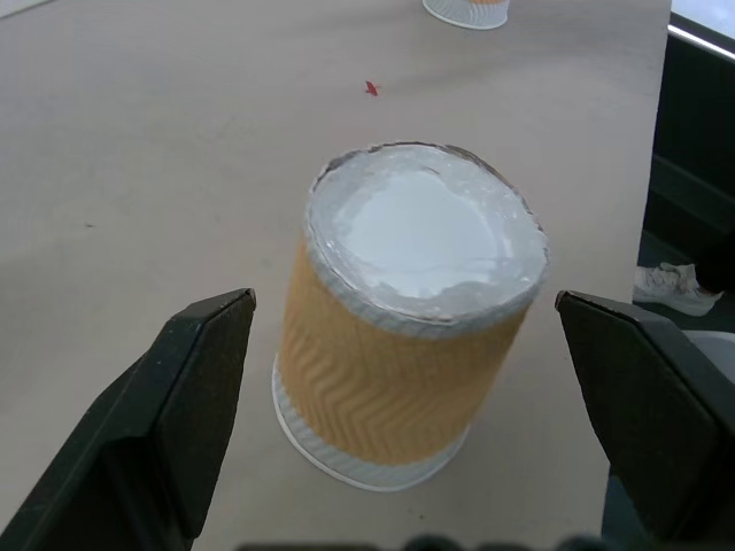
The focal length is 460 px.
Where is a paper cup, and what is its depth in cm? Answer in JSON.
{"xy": [419, 269], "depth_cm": 8.8}
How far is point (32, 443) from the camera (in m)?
0.13
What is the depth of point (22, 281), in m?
0.16
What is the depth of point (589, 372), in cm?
9.1
